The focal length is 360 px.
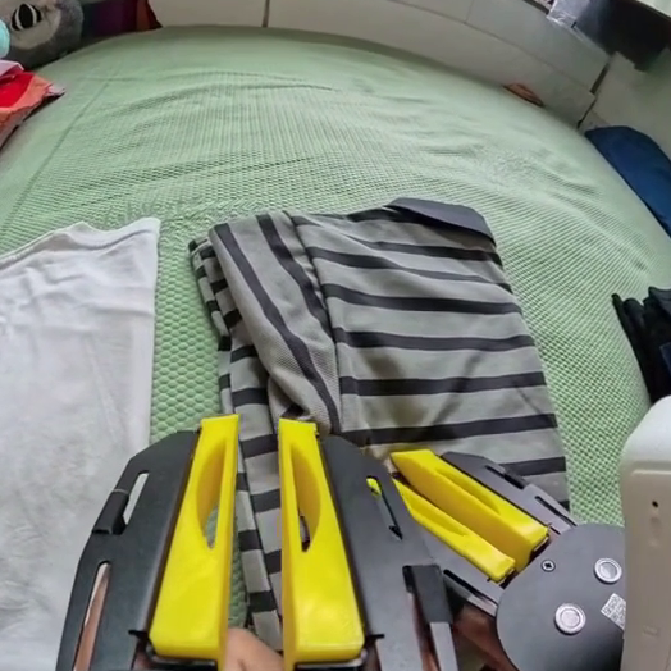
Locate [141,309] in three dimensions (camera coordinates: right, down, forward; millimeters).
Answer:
(-164, -30, 285)

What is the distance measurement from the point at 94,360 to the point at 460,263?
373 millimetres

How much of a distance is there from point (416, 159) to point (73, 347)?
557mm

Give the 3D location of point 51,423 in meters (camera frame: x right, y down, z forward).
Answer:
(-0.218, 0.055, 0.216)

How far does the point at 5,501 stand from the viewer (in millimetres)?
174

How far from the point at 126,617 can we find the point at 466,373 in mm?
317

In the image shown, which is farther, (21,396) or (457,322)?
(457,322)

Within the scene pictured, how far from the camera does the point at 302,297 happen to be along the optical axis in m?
0.310

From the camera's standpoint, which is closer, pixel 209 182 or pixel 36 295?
pixel 36 295

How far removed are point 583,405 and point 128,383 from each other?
46.6 centimetres

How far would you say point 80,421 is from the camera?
0.727 ft

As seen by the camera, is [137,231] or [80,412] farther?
[137,231]

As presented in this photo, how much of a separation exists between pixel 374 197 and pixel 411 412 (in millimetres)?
302

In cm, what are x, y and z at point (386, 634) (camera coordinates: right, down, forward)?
(1.3, 5.5, 5.3)

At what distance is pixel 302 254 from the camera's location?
1.101 feet

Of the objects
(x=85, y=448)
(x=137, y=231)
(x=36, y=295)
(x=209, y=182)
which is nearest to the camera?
(x=85, y=448)

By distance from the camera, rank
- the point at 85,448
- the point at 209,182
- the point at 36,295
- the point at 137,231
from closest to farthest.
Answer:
the point at 85,448, the point at 36,295, the point at 137,231, the point at 209,182

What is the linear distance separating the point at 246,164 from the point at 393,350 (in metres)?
0.324

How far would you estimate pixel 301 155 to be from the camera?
1.613ft

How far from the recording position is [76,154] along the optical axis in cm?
45.2

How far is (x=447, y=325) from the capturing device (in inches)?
13.41

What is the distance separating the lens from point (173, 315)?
300 millimetres

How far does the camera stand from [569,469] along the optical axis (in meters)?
0.322
